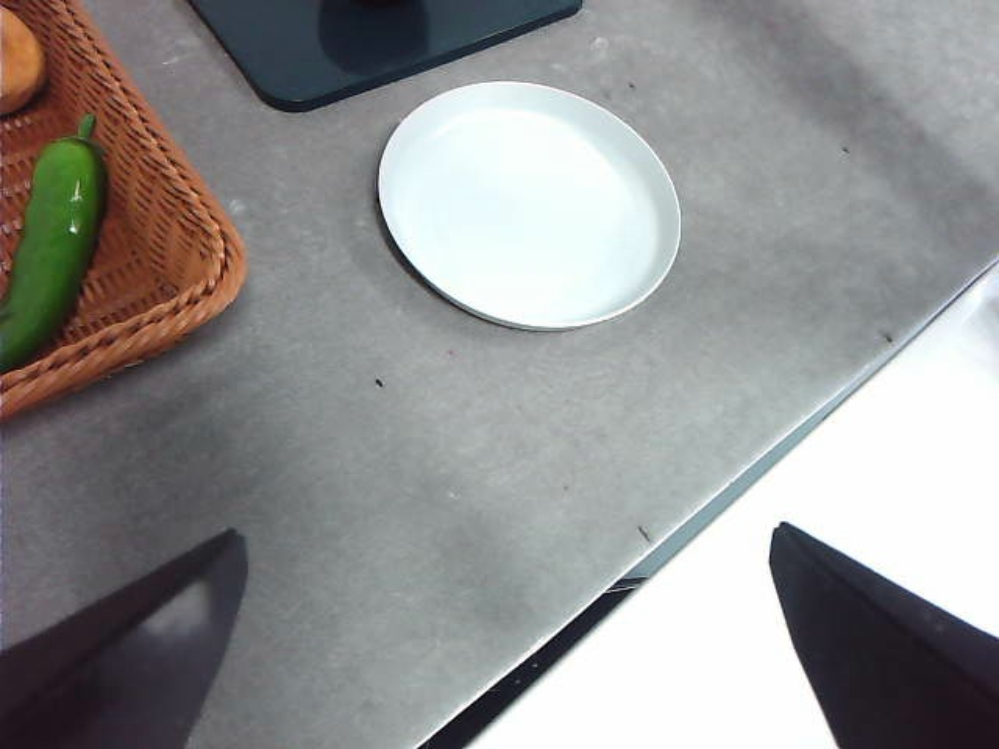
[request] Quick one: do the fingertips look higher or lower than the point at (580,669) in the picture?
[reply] higher
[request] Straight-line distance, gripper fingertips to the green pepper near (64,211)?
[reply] 32 cm
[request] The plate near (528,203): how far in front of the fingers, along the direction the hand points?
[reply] 35 cm
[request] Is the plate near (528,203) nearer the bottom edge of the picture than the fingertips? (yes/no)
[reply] no
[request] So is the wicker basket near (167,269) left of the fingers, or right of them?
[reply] left
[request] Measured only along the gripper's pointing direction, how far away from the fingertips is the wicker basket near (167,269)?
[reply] 25 cm
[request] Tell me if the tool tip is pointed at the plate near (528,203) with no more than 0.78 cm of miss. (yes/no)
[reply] no
